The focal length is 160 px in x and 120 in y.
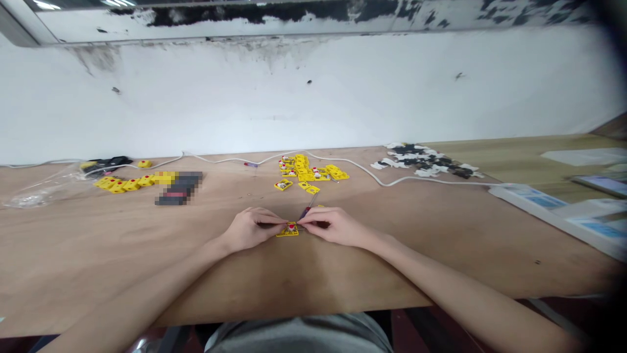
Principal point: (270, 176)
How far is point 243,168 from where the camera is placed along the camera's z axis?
0.553 m

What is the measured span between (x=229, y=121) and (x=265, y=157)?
0.209 meters

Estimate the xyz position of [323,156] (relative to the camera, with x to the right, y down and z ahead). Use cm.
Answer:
(20.7, -10.6, 60.6)

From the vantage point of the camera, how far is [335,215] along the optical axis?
0.925ft

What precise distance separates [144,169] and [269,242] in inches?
23.28

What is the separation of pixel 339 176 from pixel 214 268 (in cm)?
43.5

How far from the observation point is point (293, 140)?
2.052 feet

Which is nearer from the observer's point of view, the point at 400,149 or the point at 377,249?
the point at 377,249

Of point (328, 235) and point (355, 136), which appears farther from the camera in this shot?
point (355, 136)

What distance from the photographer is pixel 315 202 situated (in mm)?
407

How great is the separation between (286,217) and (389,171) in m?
0.414

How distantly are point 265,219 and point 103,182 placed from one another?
578mm

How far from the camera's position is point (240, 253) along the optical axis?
306mm

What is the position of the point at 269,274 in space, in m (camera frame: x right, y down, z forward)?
(-0.003, 0.227, 0.273)

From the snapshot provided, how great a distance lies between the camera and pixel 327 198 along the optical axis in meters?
0.415

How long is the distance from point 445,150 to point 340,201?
60.0cm

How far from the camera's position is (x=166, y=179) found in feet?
1.713

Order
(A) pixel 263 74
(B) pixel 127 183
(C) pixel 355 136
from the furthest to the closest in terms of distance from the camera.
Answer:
(C) pixel 355 136
(B) pixel 127 183
(A) pixel 263 74

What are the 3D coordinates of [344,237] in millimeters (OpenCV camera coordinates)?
(128, 138, 271)

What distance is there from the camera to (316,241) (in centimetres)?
31.8

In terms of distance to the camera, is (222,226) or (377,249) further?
(222,226)

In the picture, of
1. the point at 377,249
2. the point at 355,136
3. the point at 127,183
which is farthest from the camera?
the point at 355,136

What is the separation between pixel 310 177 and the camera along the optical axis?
48.6cm
